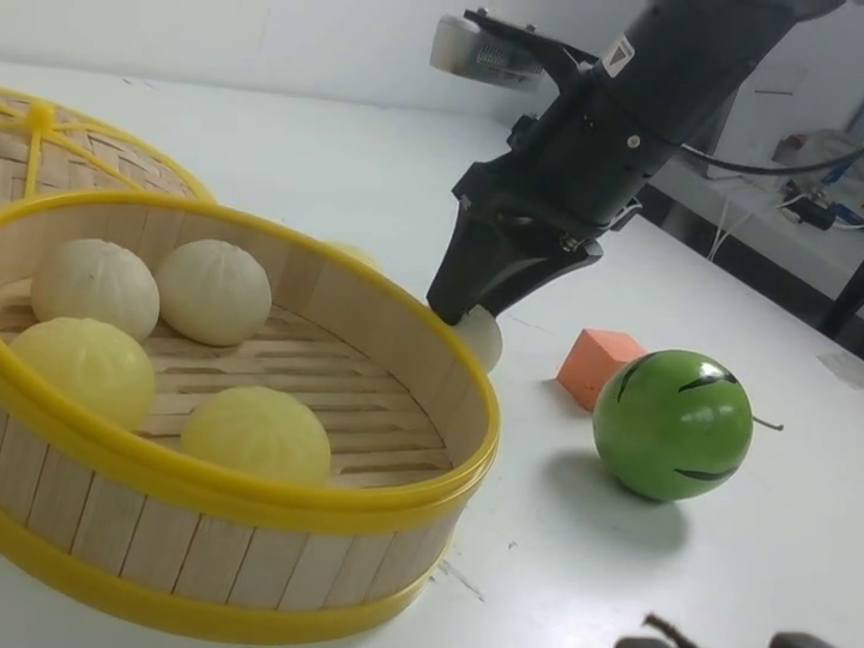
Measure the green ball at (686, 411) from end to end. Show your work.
True size ≈ 7.4 cm
Endpoints: (618, 479), (728, 370)
Size in the image = √((728 - 618)² + (479 - 370)²) = 155 px
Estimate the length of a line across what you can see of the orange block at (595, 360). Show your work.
True size ≈ 4.6 cm
Endpoints: (567, 391), (622, 333)
Size in the image = √((622 - 567)² + (391 - 333)²) = 80 px
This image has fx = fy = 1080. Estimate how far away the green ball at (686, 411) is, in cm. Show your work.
Distance = focal length · true size / size in the image = 1080 · 7.4 / 155 = 51.6 cm
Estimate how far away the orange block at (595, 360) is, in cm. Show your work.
Distance = focal length · true size / size in the image = 1080 · 4.6 / 80 = 62.1 cm
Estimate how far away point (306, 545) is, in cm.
35.2
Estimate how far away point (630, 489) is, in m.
0.56
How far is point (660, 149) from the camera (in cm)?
48.2
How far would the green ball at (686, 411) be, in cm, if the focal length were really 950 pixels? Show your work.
Distance = focal length · true size / size in the image = 950 · 7.4 / 155 = 45.4 cm
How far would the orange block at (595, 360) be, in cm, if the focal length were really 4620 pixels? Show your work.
Distance = focal length · true size / size in the image = 4620 · 4.6 / 80 = 265.6 cm
